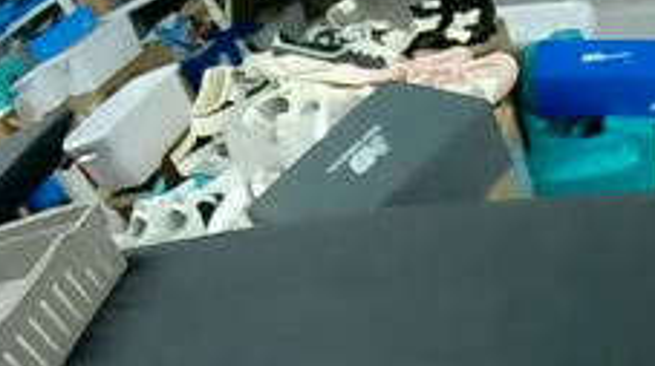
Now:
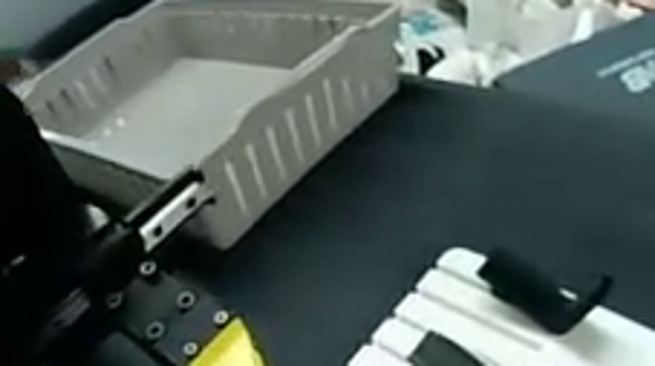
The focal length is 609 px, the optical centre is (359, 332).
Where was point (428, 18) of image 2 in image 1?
[210, 168]
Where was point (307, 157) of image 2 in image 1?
[61, 345]
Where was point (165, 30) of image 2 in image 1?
out of view
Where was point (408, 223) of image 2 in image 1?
out of view
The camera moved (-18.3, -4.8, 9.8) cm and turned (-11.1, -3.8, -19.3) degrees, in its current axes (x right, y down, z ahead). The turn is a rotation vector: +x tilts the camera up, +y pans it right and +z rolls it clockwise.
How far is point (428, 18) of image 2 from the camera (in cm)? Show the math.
Same point in image 1: (210, 168)
Lens distortion: too large to triangulate
Estimated depth: about 96.9 cm
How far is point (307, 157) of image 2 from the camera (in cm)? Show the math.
Same point in image 1: (61, 345)
Lens distortion: too large to triangulate
Estimated depth: about 43.4 cm
